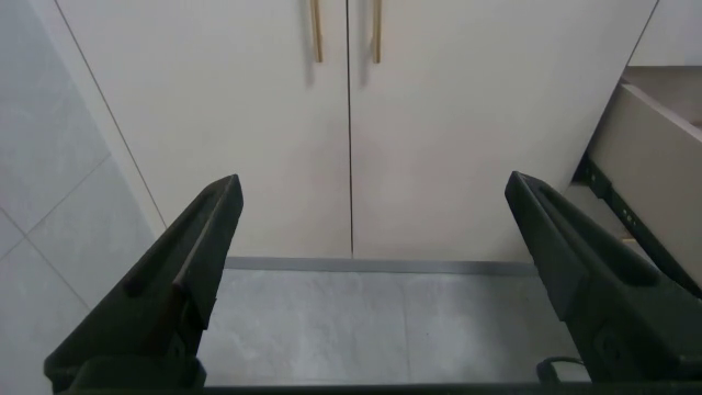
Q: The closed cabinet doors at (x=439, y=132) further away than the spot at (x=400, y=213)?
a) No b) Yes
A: a
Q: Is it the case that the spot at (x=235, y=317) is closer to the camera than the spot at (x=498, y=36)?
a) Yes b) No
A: b
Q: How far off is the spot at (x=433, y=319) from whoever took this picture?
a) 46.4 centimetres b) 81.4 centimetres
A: b
